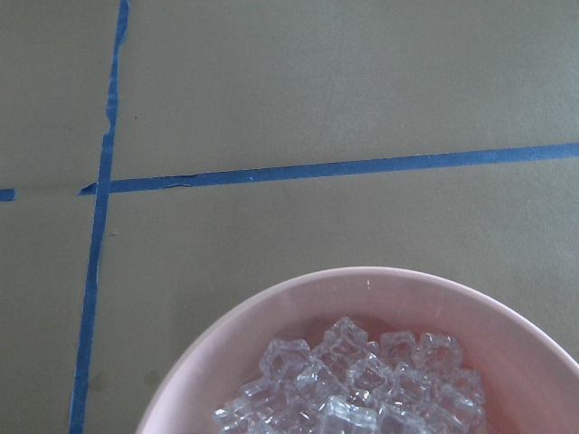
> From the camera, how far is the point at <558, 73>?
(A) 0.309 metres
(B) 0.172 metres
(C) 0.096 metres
A
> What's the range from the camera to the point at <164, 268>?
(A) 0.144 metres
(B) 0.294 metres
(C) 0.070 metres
B
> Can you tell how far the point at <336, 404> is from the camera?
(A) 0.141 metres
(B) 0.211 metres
B
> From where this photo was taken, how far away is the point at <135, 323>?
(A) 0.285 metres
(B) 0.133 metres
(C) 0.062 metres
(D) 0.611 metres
A
